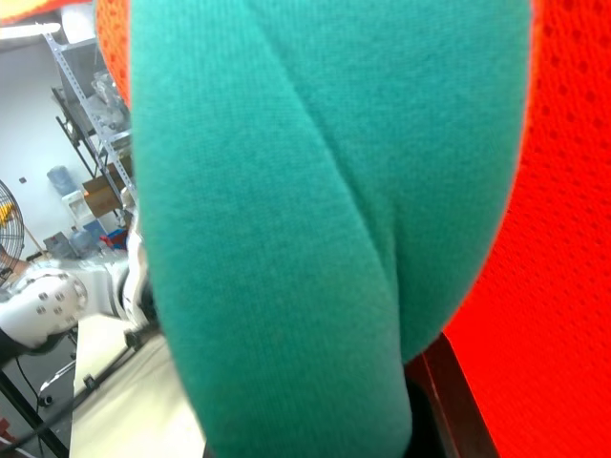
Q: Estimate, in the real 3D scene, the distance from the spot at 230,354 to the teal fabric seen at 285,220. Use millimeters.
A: 20
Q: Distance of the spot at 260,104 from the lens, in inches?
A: 2.0
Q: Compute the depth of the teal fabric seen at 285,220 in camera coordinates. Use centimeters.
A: 5.0
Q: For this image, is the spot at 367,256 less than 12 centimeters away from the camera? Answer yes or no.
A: yes
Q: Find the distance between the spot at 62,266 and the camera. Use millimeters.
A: 368
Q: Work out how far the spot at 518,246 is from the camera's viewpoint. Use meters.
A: 0.133
